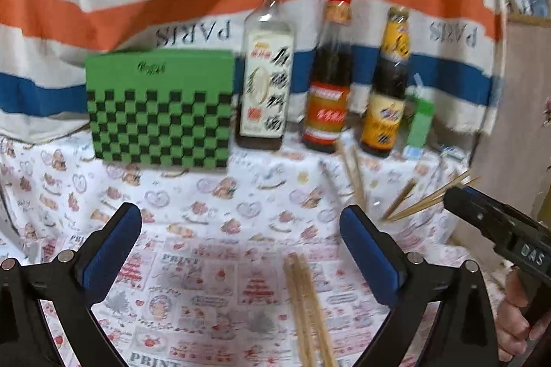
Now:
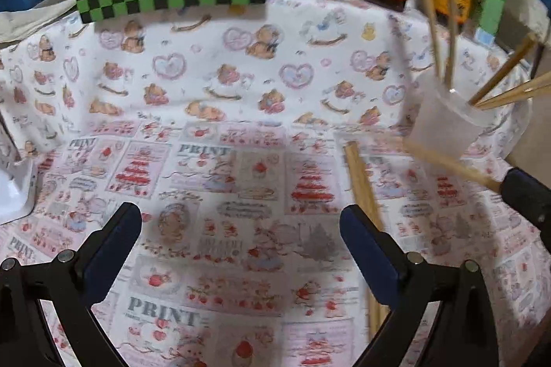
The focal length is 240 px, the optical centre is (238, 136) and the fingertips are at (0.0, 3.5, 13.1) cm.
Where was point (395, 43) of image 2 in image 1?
[325, 180]
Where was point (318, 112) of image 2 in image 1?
[266, 233]
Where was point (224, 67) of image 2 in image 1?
[197, 203]
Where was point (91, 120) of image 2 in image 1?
[90, 224]
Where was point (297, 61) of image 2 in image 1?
[250, 200]
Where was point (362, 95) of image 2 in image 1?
[300, 219]
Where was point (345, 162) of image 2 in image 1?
[284, 269]
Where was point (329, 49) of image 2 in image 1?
[273, 191]
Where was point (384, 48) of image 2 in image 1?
[316, 185]
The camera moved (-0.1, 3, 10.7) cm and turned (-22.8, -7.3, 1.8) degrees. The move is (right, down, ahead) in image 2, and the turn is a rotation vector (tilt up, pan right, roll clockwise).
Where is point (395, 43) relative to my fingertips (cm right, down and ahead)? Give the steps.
In image 1: (325, 180)
Lens distortion: too large to triangulate
Estimated depth ≈ 20.0 cm
Right of the camera ≈ 16.6 cm
Down from the camera ≈ -9.8 cm
From the fingertips = (right, down, depth) − fingertips = (16.6, -9.8, 20.0) − (0.0, 3.5, 13.1) = (16.6, -13.3, 6.9) cm
Between the fingers? no
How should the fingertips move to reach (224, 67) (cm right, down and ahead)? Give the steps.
In image 1: (197, 203)
Lens distortion: too large to triangulate
Estimated depth ≈ 23.6 cm
Right of the camera ≈ -1.4 cm
Down from the camera ≈ -7.0 cm
From the fingertips = (right, down, depth) − fingertips = (-1.4, -7.0, 23.6) − (0.0, 3.5, 13.1) = (-1.4, -10.5, 10.5) cm
Between the fingers? no
